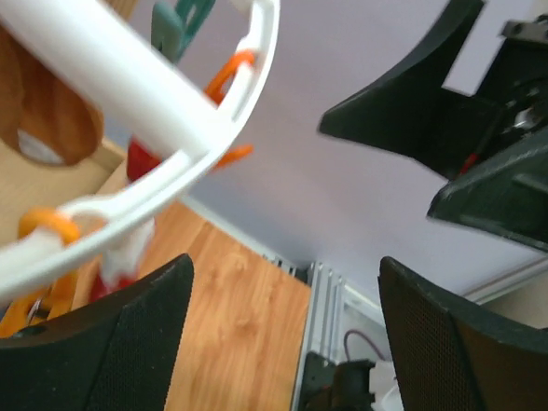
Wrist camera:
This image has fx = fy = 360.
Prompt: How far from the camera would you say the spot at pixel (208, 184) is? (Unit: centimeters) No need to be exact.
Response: around 73 centimeters

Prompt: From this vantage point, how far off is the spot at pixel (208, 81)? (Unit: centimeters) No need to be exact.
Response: around 60 centimeters

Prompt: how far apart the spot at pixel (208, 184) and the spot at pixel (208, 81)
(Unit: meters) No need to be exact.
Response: around 0.21 meters

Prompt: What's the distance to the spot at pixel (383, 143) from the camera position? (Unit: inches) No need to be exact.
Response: around 9 inches

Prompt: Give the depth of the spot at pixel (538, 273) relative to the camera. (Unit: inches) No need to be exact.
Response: around 27 inches

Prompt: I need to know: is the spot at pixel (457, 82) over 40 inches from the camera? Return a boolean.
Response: false

